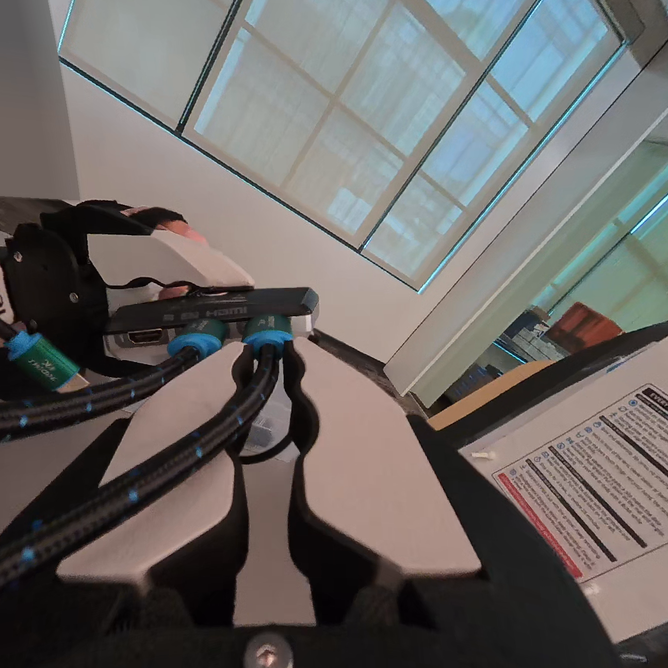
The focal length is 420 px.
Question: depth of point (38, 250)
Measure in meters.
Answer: 0.213 m

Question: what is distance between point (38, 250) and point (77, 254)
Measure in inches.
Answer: 0.9 in

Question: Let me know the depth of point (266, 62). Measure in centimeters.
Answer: 261.4 cm

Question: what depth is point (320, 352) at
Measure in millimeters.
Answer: 120 mm

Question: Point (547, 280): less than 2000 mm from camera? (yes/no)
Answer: no

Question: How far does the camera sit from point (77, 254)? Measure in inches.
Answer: 8.5 in

